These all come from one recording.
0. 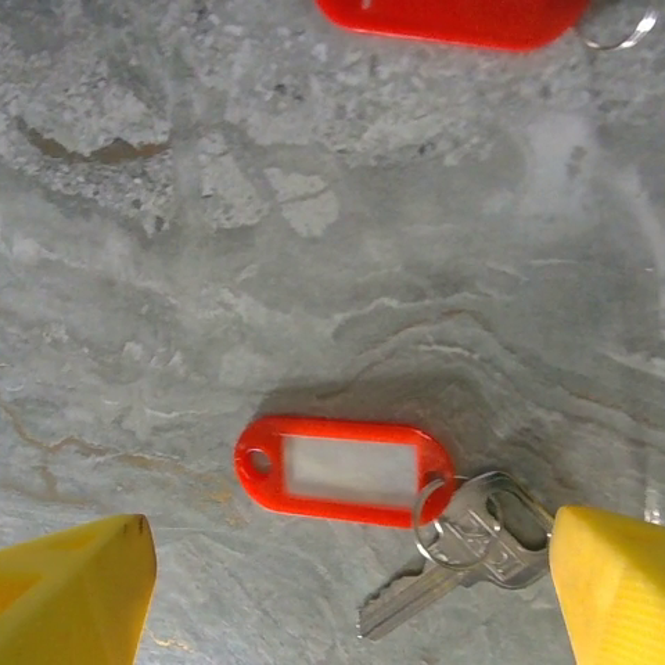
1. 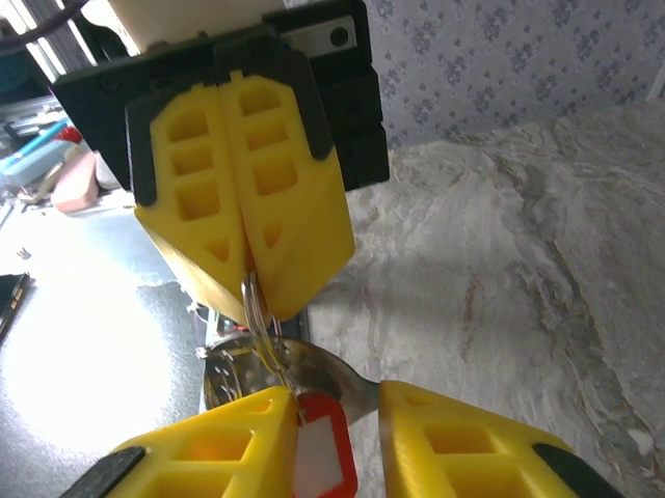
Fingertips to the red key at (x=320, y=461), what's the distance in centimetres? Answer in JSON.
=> {"estimate_cm": 1.3}
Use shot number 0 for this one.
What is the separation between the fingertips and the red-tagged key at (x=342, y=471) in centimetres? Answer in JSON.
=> {"estimate_cm": 2.4}
